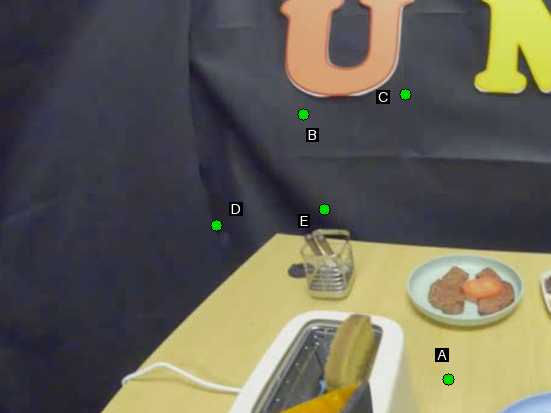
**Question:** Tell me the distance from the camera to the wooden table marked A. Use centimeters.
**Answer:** 43.1

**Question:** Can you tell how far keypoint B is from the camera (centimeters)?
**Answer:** 94.9

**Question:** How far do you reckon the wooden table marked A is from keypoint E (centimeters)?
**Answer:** 62.6

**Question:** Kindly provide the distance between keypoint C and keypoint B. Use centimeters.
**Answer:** 25.8

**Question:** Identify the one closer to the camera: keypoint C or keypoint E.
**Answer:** keypoint C

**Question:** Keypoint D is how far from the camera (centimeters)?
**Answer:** 112.7

